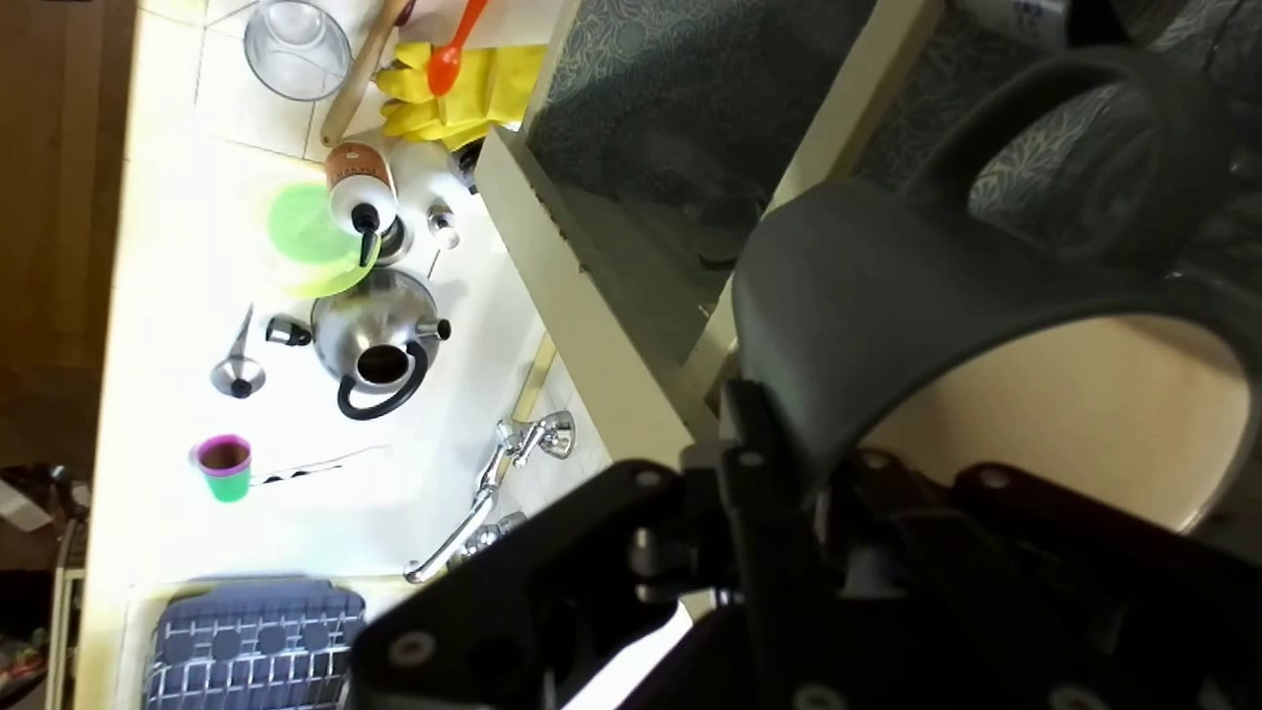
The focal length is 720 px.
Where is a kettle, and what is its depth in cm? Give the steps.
Pixel: (379, 328)
Edge pixels: (327, 369), (437, 311)
Apparent size = √((437 − 327)² + (369 − 311)²) = 124 px
Actual size ≈ 18.1 cm
Distance from the camera = focal length × actual size ÷ apparent size = 720 × 18.1 ÷ 124 = 105.1 cm
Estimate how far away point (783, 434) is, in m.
0.144
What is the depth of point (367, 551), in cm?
133.1
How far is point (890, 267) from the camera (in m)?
0.148
